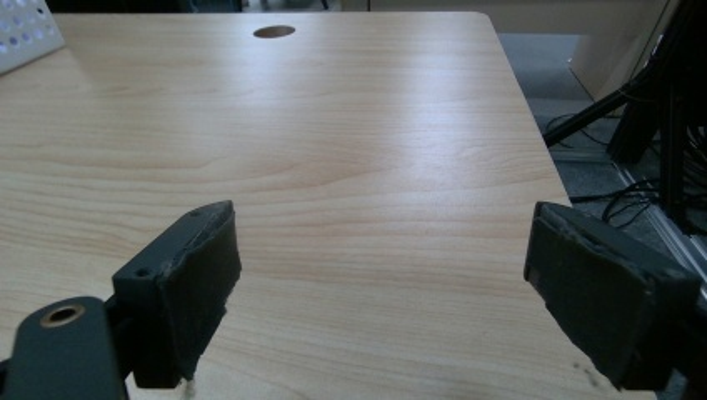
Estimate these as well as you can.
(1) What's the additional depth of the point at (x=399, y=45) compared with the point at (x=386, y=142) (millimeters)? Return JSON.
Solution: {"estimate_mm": 138}
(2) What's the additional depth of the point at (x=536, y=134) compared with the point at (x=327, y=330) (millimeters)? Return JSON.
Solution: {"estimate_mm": 98}
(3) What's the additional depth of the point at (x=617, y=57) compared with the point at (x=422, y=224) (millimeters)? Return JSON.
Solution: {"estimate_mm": 1220}
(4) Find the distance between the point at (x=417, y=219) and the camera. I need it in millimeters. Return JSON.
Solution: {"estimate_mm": 179}
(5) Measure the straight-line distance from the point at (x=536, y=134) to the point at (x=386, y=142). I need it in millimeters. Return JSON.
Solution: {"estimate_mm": 97}
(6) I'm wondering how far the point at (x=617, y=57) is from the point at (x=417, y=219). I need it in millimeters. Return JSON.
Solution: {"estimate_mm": 1670}
